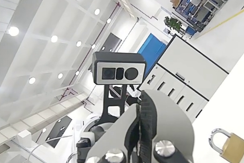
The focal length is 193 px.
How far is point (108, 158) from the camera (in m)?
0.085
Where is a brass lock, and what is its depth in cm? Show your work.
Pixel: (229, 148)
Edge pixels: (220, 155), (234, 133)
Size in the image = sqrt((234 - 220)**2 + (155 - 133)**2) = 26 px
Physical size ~ 4.3 cm
Depth = focal length * physical size / size in the image = 193 * 4.3 / 26 = 31.9 cm
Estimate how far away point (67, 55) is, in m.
5.628
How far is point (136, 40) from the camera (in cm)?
611.6
